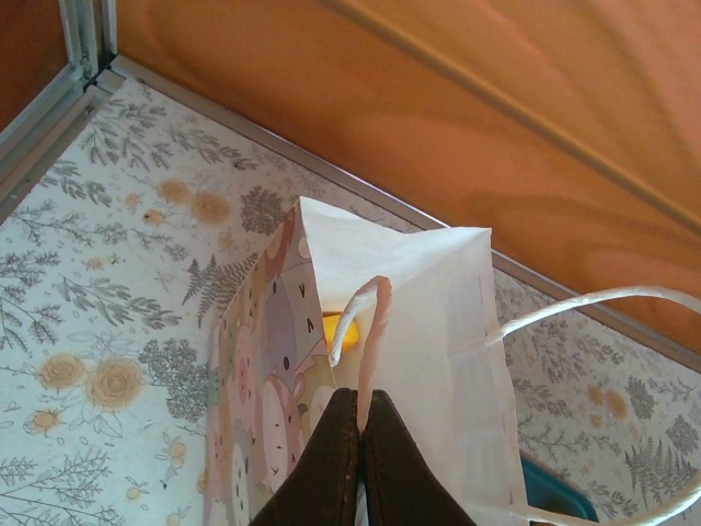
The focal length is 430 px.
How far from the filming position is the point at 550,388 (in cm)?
56.1

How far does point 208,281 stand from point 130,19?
0.31m

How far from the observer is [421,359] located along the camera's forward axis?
24.6 centimetres

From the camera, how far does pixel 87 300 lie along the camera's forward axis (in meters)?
0.37

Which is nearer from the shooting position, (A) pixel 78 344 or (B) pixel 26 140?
(A) pixel 78 344

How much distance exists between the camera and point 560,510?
1.577ft

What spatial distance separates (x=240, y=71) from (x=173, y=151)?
123mm

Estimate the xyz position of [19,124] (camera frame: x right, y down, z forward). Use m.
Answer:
(-0.350, -0.145, 0.446)

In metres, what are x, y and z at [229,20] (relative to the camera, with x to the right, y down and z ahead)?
(-0.127, -0.253, 0.443)

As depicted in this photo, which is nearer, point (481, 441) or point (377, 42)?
point (481, 441)

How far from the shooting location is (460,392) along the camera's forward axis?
226 millimetres

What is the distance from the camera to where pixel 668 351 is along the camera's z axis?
0.70 meters

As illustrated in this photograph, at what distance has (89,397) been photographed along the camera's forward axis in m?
0.35

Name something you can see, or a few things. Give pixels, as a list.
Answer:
- cord handle (382, 298)

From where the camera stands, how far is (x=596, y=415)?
57.6 cm

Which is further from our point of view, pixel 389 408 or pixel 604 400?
pixel 604 400

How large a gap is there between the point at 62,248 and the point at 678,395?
857mm

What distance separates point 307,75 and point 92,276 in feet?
1.00
